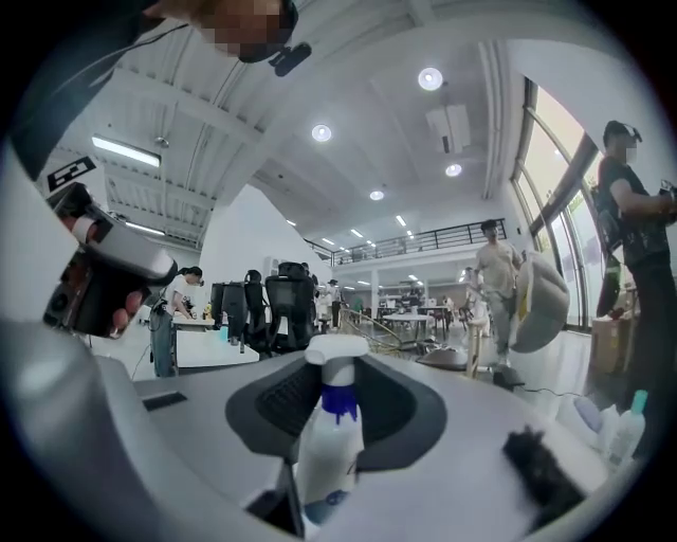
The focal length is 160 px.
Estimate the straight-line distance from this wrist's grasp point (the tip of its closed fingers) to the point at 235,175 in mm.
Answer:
2513

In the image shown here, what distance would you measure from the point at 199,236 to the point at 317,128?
439.0 centimetres

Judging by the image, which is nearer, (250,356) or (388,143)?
(250,356)

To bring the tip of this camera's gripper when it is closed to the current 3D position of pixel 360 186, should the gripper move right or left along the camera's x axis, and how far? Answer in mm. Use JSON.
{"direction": "right", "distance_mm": 764}

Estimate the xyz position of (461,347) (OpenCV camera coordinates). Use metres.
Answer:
(1.874, 1.178, 2.002)

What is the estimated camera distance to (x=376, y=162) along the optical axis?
4892 millimetres

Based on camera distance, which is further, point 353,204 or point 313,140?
point 353,204

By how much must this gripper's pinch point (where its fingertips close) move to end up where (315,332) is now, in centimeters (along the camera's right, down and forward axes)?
(-23.1, 49.6, 127.3)

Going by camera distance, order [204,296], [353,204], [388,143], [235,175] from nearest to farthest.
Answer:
[235,175] → [204,296] → [388,143] → [353,204]

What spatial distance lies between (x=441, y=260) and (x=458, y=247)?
0.764m

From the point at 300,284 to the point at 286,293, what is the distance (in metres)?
0.170

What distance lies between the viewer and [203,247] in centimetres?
206.6

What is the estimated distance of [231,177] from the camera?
1.761 meters

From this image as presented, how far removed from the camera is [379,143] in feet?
13.498

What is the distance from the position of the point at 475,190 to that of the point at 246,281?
301.59 inches

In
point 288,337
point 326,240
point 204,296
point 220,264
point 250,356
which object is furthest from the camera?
point 326,240

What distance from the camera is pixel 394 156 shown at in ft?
14.827

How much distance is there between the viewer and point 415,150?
4.101 metres

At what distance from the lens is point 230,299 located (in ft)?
6.905

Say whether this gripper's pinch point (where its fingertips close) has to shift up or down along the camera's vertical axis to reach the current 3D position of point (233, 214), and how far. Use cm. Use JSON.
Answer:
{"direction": "up", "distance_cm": 132.0}

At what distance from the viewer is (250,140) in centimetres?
126.8

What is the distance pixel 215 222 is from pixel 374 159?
517.7 centimetres

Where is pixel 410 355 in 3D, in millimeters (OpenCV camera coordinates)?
(1050, 1259, 2150)

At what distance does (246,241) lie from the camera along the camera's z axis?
3258mm

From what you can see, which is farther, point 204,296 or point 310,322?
point 204,296

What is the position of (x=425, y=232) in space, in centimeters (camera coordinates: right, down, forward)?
(331.3, -159.0, 575.8)

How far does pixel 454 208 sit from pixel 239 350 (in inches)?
287.18
